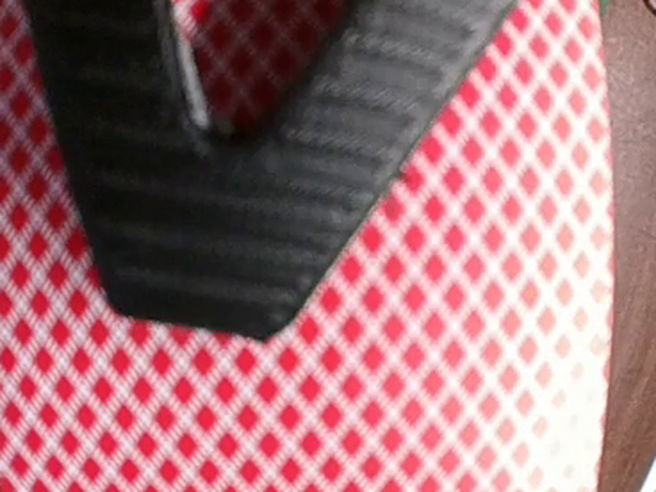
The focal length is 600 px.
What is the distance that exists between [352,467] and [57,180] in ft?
0.12

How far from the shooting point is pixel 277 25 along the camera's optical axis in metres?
0.05

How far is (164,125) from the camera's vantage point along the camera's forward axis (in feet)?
0.13

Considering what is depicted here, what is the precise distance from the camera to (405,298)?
2.12 inches

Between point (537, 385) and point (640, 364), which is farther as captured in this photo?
point (640, 364)

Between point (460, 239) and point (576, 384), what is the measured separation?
0.02 metres

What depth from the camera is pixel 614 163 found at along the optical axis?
292 millimetres

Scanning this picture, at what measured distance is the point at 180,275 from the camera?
4.5 centimetres

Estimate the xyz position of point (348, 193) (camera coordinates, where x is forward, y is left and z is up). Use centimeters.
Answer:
(4.4, -0.2, 0.4)

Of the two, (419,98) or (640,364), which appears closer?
(419,98)

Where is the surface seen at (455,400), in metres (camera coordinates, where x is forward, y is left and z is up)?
(0.055, -0.012, -0.015)

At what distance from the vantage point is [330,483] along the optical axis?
0.178 ft

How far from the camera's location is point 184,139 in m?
0.04

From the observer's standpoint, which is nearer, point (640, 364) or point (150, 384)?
point (150, 384)

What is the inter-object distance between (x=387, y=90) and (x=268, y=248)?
15mm

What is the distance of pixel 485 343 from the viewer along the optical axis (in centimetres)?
5.5

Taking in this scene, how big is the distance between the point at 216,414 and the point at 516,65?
4.3cm

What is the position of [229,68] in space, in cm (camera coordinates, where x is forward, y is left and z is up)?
(5.0, 0.8, 1.5)

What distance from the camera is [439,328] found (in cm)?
5.4
